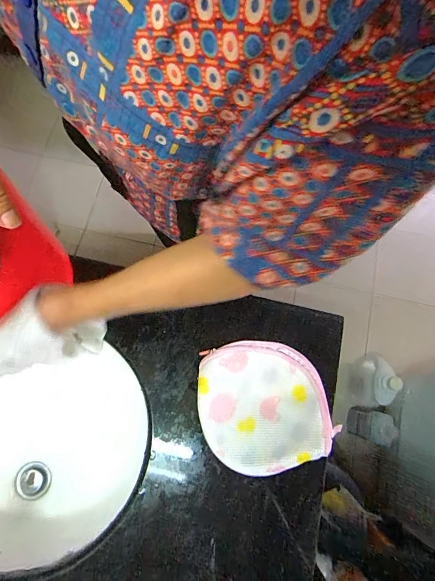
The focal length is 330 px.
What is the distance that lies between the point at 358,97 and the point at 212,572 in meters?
0.548

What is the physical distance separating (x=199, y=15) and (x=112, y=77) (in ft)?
0.253

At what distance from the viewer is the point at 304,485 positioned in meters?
0.461

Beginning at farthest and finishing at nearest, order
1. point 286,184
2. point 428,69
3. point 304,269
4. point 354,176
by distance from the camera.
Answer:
point 304,269, point 286,184, point 354,176, point 428,69

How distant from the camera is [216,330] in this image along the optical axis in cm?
53.1

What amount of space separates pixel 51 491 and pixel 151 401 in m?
0.293

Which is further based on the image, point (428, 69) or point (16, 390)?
point (16, 390)

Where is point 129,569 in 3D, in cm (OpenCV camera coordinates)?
(-11.4, 36.2, 42.9)

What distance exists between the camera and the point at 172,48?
16.5cm

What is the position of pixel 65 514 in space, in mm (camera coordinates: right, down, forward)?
(-266, 390, 577)

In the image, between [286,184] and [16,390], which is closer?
[286,184]

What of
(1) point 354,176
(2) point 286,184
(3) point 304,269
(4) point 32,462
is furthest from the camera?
(4) point 32,462

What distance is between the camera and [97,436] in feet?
2.022

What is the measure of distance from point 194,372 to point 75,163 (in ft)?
4.276

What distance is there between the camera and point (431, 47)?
110 mm

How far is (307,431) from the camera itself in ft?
1.453

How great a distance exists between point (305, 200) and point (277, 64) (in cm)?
7.5

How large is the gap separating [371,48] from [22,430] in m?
0.735

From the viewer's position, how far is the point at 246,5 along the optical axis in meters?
0.134

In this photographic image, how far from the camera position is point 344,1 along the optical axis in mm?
113

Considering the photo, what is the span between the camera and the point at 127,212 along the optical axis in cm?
139.7

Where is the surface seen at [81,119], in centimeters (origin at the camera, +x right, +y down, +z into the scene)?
(-11.4, -14.3, 27.7)

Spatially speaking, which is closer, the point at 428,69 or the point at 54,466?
the point at 428,69
